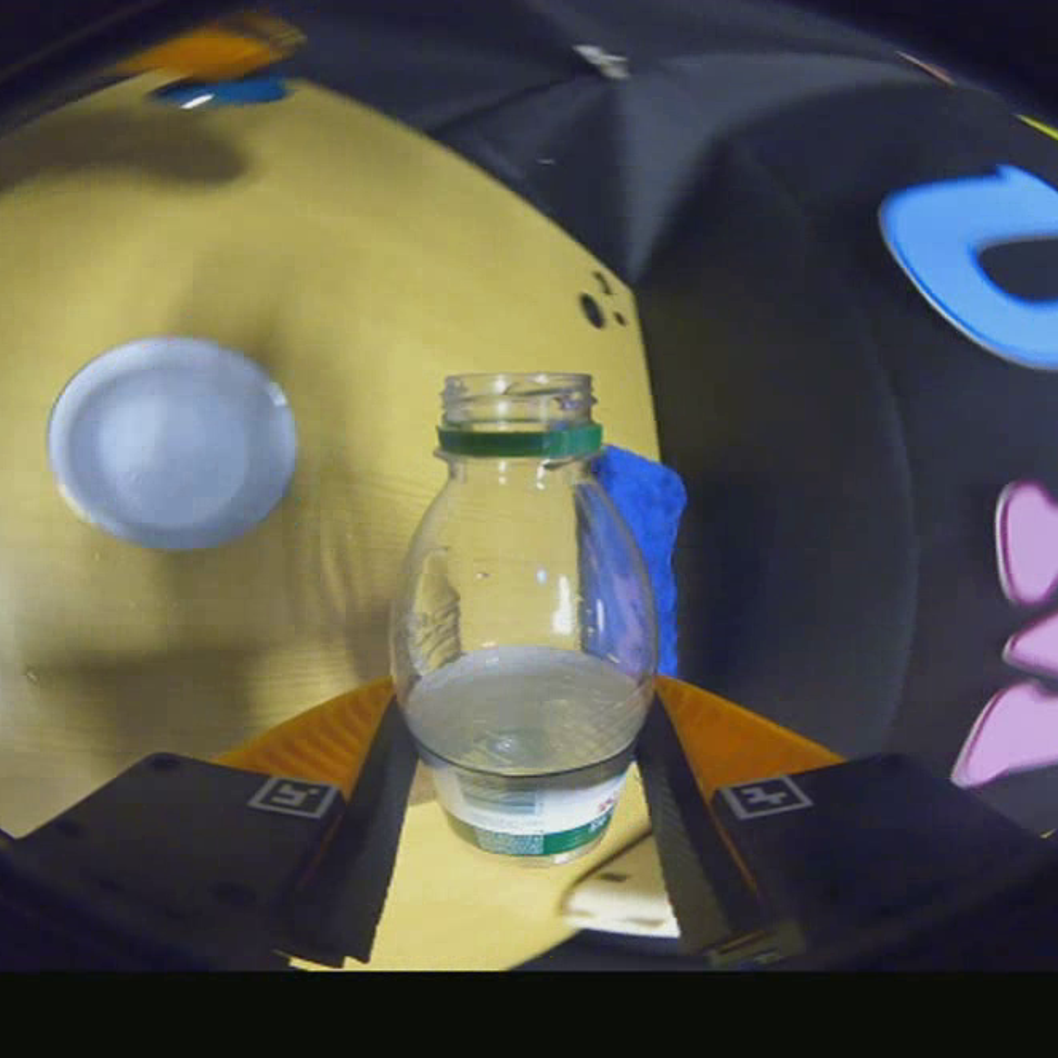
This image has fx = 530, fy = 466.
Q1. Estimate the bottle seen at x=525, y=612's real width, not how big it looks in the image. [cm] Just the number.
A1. 5.6

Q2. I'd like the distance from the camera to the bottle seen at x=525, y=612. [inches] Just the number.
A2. 3.9

